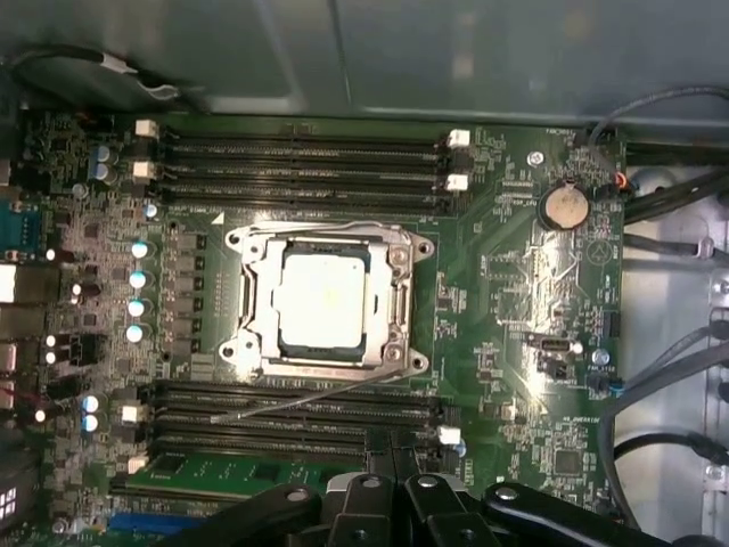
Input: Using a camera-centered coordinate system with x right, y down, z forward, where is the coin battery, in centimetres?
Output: (9.6, -3.5, 21.3)
